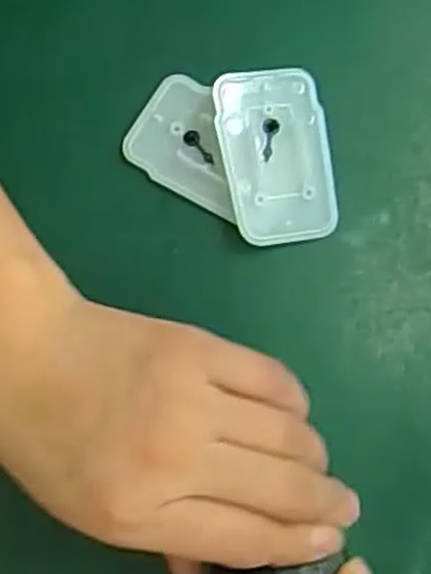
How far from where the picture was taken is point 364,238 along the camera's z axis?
1.086 feet

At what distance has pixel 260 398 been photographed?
0.267 m

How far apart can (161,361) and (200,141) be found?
0.112m

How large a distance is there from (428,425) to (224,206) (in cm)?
11.4

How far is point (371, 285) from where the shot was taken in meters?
0.328

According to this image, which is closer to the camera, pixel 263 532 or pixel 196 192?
pixel 263 532

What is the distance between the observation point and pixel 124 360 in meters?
0.255

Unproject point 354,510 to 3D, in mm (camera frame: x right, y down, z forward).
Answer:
(48, 79, 298)

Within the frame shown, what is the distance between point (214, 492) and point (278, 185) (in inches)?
5.07

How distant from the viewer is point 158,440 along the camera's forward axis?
0.805 feet

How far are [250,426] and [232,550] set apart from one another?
0.038 m

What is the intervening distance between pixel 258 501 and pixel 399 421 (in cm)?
8.5

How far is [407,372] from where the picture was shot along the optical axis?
324 mm

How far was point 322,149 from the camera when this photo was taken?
1.087 ft

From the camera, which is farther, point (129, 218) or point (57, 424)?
point (129, 218)

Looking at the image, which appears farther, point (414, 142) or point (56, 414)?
point (414, 142)

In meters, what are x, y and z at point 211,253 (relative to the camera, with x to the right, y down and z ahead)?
(-0.002, -0.014, 0.326)

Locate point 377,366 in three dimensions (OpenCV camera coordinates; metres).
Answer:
(0.062, 0.030, 0.324)

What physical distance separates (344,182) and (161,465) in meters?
0.147

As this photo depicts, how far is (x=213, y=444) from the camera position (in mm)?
253

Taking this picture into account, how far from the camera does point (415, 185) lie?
338 millimetres
